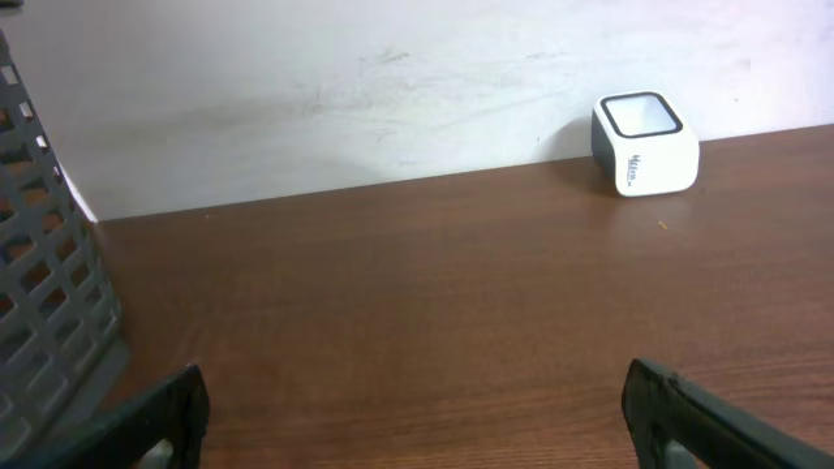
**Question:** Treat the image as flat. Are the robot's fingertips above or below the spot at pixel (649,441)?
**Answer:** Above.

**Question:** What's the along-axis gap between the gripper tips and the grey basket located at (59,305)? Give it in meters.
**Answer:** Approximately 0.172 metres.

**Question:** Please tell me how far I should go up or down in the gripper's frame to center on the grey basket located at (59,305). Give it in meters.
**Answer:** Down 0.102 metres.

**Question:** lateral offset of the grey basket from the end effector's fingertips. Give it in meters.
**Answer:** Left 0.253 metres.

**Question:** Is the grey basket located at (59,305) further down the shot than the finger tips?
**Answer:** No.

